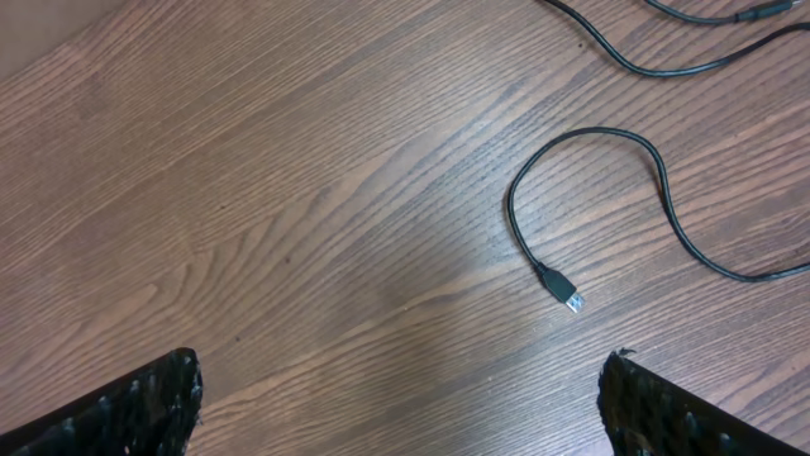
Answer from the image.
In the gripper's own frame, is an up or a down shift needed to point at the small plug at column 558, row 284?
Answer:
In gripper coordinates, the vertical direction toward the small plug at column 558, row 284 is down.
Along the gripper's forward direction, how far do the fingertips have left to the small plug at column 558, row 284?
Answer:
The forward offset of the small plug at column 558, row 284 from the gripper's fingertips along the gripper's pointing direction is 202 mm.
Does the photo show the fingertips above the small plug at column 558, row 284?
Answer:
No.
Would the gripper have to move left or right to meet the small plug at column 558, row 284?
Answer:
Relative to the gripper, the small plug at column 558, row 284 is on the right.
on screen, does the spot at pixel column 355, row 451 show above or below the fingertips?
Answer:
In the image, the spot at pixel column 355, row 451 is below the fingertips.
